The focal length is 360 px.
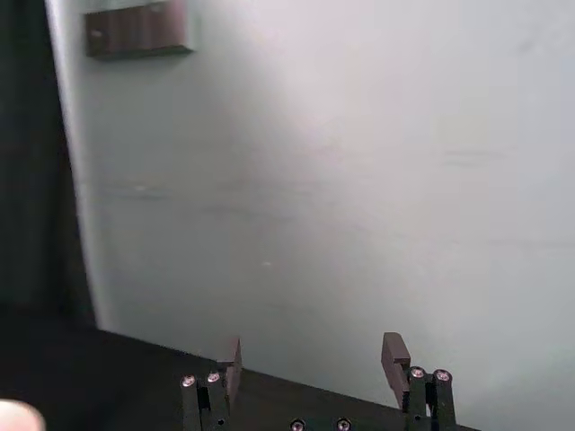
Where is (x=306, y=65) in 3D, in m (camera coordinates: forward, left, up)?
(0.663, -0.037, 0.282)

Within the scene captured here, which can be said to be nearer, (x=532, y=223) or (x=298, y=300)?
(x=532, y=223)

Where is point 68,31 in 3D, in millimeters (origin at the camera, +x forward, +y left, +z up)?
(834, 520, 439)

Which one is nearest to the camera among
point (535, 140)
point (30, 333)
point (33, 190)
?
point (30, 333)

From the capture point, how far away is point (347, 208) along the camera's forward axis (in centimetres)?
67.4

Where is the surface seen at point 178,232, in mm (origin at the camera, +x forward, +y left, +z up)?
(816, 251, -37)

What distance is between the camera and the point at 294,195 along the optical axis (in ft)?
2.315

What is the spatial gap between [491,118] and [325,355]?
541 mm

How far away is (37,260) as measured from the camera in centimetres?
81.9

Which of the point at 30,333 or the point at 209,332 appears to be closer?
the point at 30,333

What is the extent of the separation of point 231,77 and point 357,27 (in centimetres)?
26.1

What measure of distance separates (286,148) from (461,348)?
498 millimetres

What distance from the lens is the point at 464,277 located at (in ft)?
2.038

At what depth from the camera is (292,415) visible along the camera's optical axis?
0.372 meters

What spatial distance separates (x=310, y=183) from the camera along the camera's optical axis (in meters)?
0.691

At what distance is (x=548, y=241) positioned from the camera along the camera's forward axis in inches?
22.32

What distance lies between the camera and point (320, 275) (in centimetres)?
71.3

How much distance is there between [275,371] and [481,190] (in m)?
0.559

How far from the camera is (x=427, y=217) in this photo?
0.627m

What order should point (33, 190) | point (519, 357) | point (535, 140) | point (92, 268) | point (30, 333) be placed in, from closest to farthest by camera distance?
point (30, 333) < point (535, 140) < point (519, 357) < point (33, 190) < point (92, 268)

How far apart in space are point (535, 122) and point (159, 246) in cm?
78.3

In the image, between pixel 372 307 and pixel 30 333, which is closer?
pixel 30 333

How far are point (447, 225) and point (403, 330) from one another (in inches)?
8.61
